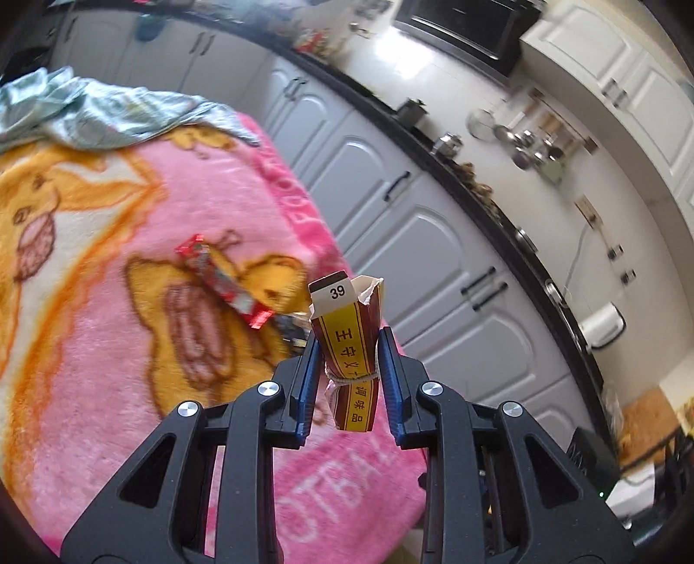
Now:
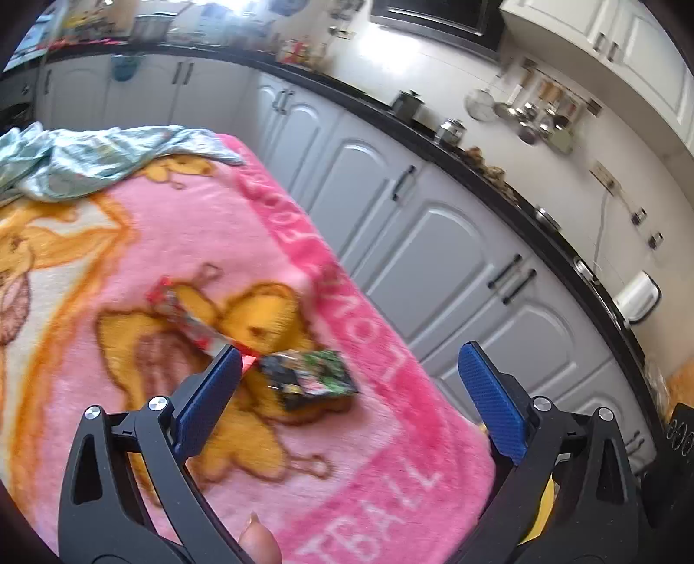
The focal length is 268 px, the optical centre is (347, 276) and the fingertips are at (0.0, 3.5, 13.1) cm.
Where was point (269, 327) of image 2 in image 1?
[282, 292]
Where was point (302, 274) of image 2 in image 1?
[309, 252]
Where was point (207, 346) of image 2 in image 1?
[234, 300]
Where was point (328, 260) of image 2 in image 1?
[331, 243]
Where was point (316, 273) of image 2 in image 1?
[321, 252]
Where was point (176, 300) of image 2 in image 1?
[210, 257]
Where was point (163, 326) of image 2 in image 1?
[190, 278]
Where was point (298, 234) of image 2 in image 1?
[306, 218]
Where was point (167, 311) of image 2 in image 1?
[198, 266]
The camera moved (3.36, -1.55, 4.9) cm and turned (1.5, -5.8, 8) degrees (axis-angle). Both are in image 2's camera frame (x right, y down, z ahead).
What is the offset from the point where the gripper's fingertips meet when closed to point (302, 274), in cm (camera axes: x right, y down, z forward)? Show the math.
Match in image 1: (309, 252)
Lens distortion: small
With the camera's turn undone = (309, 252) rotated by (-1.5, 5.8, -8) degrees = (334, 263)
Parallax in x = 334 - 302 = 32 px
Pixels from centre = 334 - 347 = -13 px
Depth = (focal length * move right - pixels from centre * move ahead) / parallax = (268 * 3.36 - (-13) * 4.9) / 32 = (900.48 - (-63.7)) / 32 = 964.18 / 32 = 30.1 cm
Right of the camera = (x - centre x) * depth / focal length = (302 - 347) * 30.1 / 268 = -5.1 cm
Down from the camera = (y - centre y) * depth / focal length = (274 - 276) * 30.1 / 268 = -0.2 cm
Offset = (right, down, depth) - fingertips = (-5.1, -0.2, 30.1) - (0.0, 3.5, 13.1) = (-5.1, -3.7, 17.0) cm
If I closed now, would that point be between the fingertips? no
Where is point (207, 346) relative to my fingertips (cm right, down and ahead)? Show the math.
Match in image 1: (234, 300)
Lens distortion: too large to triangulate
Depth ≈ 18.3 cm
Right of the camera ≈ -10.8 cm
Down from the camera ≈ 5.5 cm
Offset = (right, down, depth) - fingertips = (-10.8, 5.5, 18.3) - (0.0, 3.5, 13.1) = (-10.8, 2.0, 5.2) cm
If I closed now, would that point be between the fingertips? no
